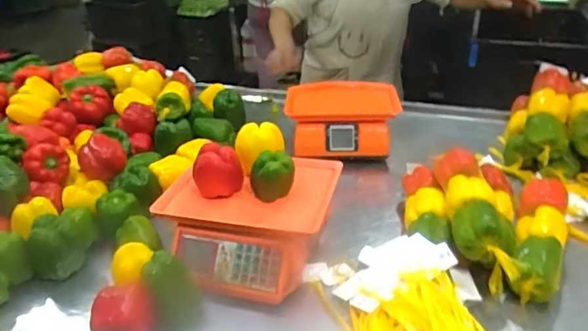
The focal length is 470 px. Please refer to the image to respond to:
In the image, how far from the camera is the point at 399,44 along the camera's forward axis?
1.497m

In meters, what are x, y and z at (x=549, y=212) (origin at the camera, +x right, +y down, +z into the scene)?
(0.447, 0.082, 0.827)

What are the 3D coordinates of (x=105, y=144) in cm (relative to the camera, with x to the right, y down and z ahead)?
(-38.1, -4.3, 95.7)

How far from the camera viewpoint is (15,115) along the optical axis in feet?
3.797

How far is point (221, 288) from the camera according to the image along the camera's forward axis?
2.492 ft

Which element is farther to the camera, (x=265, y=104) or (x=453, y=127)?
(x=265, y=104)

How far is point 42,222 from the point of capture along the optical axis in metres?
0.812

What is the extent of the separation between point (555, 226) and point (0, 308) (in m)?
0.931

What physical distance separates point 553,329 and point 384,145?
1.784 ft

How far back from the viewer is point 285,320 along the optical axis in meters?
0.737

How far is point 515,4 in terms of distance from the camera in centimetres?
142.3

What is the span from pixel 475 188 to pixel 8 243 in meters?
0.824

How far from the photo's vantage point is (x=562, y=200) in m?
0.877

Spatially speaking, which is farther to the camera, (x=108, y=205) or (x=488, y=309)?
(x=108, y=205)

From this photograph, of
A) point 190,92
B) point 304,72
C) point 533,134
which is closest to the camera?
point 533,134

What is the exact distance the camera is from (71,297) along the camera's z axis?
79.1 centimetres

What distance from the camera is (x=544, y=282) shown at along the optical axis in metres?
0.720

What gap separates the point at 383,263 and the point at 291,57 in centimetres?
77.1

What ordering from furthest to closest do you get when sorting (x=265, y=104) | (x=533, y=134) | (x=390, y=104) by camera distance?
(x=265, y=104) → (x=390, y=104) → (x=533, y=134)

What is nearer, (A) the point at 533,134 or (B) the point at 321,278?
(B) the point at 321,278

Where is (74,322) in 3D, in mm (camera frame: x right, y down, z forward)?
(-353, 252, 761)

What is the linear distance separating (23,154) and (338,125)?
0.682m

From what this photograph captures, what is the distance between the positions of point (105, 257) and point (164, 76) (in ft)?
2.104
